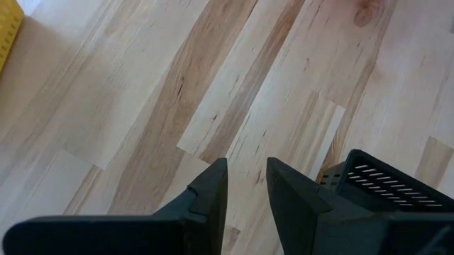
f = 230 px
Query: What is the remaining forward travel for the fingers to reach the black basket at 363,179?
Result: 7.9 cm.
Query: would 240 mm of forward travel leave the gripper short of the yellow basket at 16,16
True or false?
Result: False.
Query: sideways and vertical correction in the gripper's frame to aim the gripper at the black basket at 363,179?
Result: Right 10.9 cm, down 5.5 cm.
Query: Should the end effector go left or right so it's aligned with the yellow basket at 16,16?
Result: Left.
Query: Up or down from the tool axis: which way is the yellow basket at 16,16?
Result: Up.
